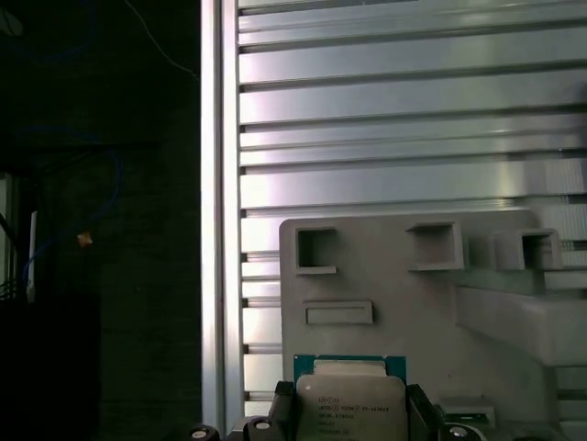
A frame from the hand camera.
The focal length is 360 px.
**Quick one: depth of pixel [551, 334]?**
Approximately 160 millimetres.

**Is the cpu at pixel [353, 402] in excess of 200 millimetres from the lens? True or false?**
False.

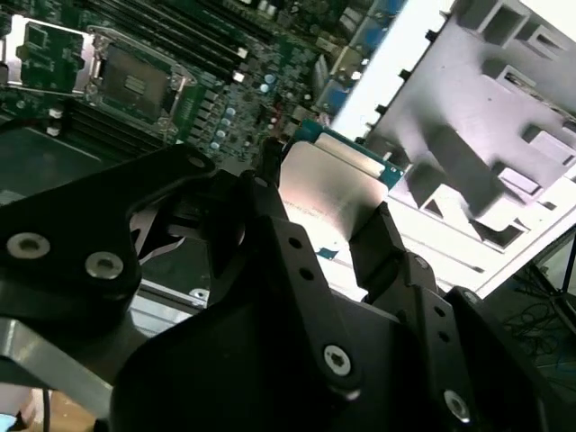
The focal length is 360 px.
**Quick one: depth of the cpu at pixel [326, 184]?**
Approximately 142 millimetres.

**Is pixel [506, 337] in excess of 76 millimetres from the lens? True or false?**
True.

